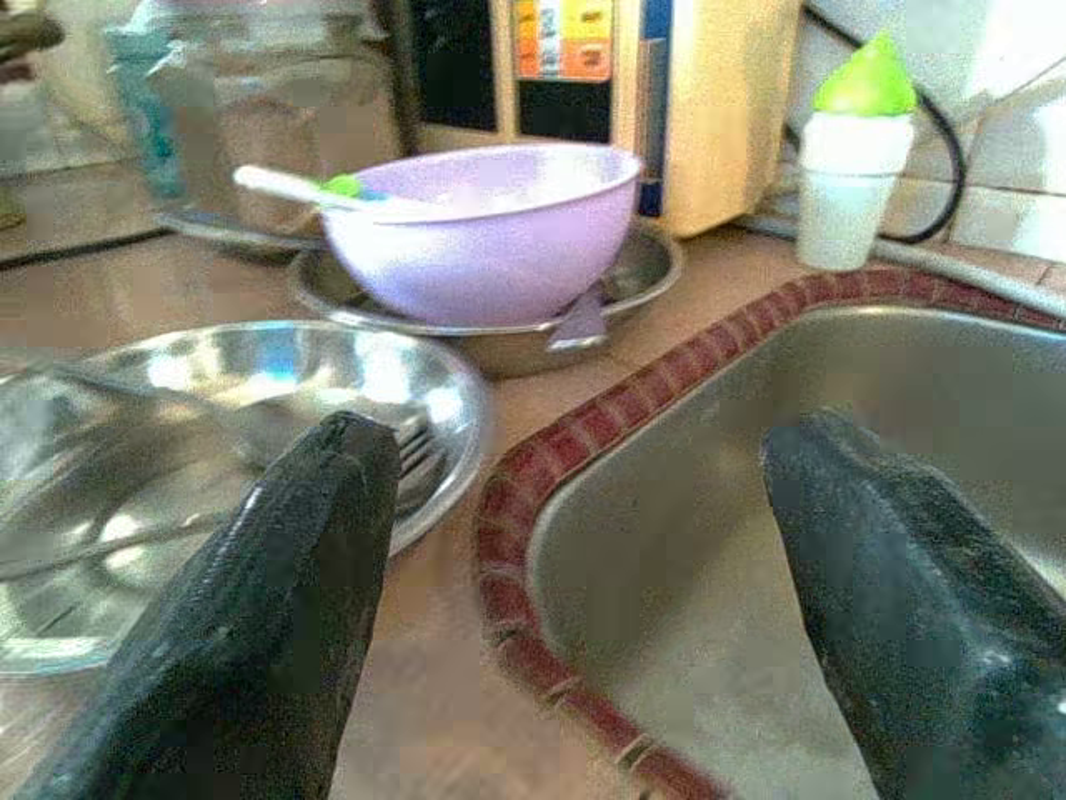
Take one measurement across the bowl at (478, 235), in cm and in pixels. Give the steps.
Physical size: about 12.1 cm
Edge pixels: (331, 242), (626, 230)
Size in pixels = sqrt((626 - 331)^2 + (242 - 230)^2) = 295 px
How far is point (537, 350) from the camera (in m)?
0.259
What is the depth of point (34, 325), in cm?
34.0
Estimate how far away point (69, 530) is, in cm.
19.7
